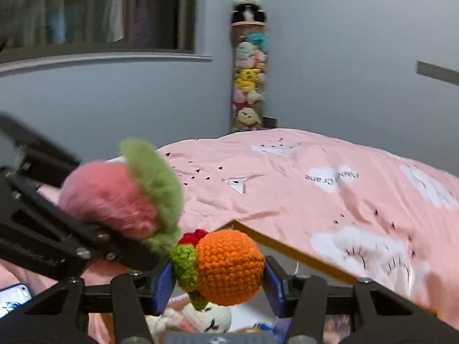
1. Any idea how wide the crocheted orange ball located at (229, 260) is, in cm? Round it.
about 3 centimeters
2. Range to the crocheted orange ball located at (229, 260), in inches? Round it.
about 5 inches
